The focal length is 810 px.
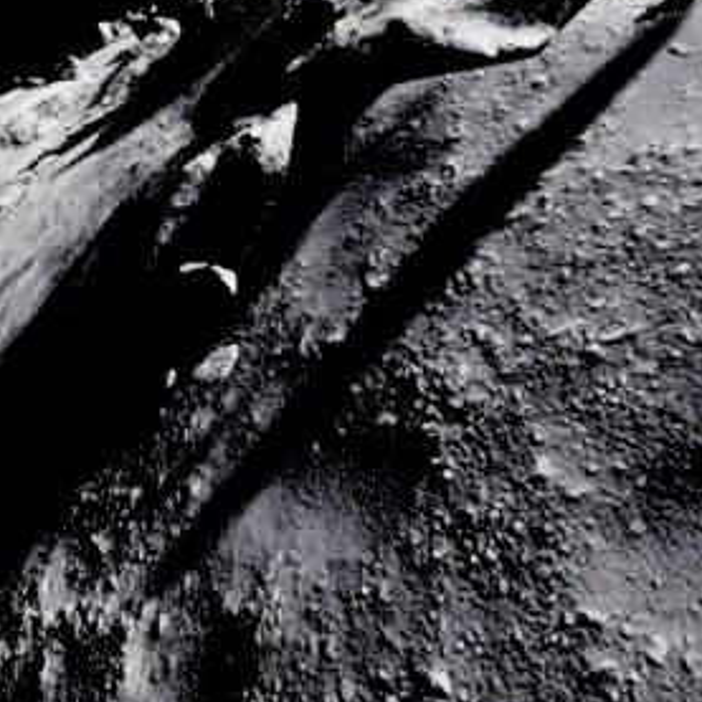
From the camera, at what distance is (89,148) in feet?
131

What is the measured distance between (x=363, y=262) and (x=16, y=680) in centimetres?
264

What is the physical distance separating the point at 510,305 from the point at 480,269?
0.33m

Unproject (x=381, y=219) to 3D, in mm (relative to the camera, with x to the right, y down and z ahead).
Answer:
(171, -789, 4607)

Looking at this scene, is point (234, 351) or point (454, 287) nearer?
point (234, 351)

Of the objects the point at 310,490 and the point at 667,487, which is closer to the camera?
the point at 667,487

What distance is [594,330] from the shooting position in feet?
10.0

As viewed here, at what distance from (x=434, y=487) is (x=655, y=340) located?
97cm

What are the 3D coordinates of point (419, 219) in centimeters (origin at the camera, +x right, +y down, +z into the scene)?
(36, -74, 432)

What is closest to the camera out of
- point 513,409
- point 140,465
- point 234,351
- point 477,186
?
point 234,351

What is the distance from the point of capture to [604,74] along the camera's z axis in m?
3.96

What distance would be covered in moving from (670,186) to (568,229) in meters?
0.44

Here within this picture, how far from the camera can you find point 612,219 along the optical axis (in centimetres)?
330

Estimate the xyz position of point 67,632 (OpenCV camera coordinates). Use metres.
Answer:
(-1.38, 1.30, 4.19)

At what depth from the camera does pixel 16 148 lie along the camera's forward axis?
169 ft

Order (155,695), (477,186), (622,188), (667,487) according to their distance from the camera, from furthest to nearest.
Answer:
(477,186)
(155,695)
(622,188)
(667,487)

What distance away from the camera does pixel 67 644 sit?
4126mm

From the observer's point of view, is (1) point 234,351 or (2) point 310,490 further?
(2) point 310,490

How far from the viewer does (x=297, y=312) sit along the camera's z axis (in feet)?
15.1

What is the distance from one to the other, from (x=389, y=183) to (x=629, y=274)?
2.05 metres

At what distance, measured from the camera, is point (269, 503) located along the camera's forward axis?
3821 millimetres

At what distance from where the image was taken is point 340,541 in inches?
133

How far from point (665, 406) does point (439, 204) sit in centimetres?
192
